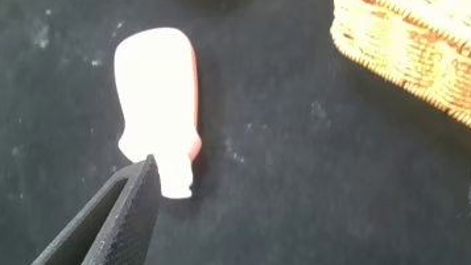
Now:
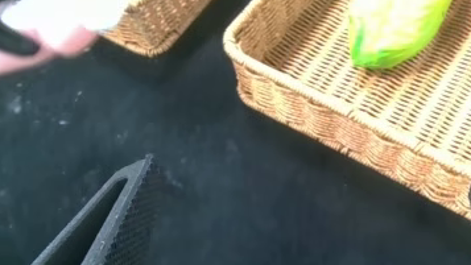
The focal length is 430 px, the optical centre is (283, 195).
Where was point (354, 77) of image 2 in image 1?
out of view
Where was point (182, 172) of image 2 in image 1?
[247, 142]
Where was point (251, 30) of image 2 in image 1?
out of view
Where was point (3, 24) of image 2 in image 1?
out of view
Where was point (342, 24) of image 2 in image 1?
out of view
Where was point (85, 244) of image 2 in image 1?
on the gripper
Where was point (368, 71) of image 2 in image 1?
out of view
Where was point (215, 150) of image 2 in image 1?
[295, 116]
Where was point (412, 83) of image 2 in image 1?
out of view
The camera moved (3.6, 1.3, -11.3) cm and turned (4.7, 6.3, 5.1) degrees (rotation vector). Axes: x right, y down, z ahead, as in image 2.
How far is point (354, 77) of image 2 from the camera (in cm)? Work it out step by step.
Same point in image 1: out of view, so can't triangulate
Depth by eye ≈ 40.8 cm
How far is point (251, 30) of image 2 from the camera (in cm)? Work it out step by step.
Same point in image 1: out of view, so can't triangulate
Depth by eye ≈ 38.1 cm
